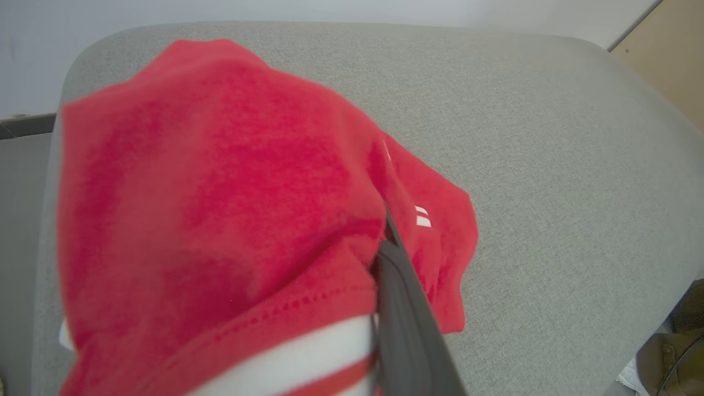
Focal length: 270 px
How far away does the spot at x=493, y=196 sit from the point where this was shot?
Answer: 25.1 centimetres
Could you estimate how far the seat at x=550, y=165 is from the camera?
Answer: 29.3 centimetres
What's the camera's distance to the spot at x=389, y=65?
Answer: 30.5 centimetres
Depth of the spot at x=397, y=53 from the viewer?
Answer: 31.9 centimetres
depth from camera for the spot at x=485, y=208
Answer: 24.3 centimetres
